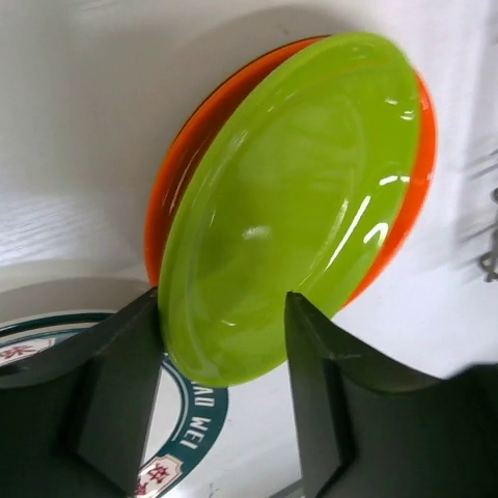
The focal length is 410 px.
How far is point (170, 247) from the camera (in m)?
0.134
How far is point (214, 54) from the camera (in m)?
0.150
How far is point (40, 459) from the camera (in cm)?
6.1
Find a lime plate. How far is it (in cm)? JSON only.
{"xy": [293, 201], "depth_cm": 18.3}
